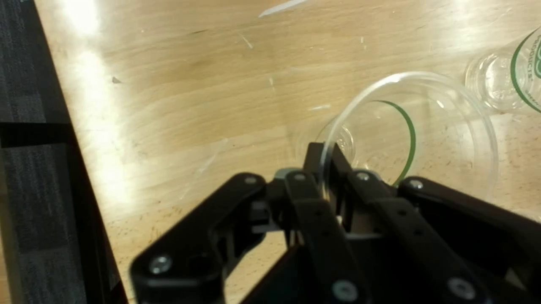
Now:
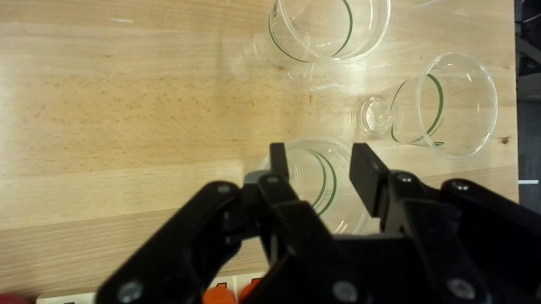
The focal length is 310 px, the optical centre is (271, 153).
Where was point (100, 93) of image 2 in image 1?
hidden
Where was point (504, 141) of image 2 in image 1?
out of view
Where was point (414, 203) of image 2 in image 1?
on the gripper
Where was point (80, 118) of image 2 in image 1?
hidden
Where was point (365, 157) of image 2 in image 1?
on the gripper
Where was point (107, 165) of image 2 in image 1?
hidden
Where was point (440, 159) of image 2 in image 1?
out of view
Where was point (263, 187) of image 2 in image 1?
on the gripper
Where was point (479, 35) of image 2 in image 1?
out of view
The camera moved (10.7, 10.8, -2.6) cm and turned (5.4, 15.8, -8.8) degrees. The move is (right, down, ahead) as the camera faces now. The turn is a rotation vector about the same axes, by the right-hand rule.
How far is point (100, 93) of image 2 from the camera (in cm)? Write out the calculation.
In image 1: hidden, so can't triangulate
Depth ≈ 27.6 cm
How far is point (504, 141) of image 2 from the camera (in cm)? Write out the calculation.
In image 1: out of view, so can't triangulate
Depth ≈ 45.2 cm
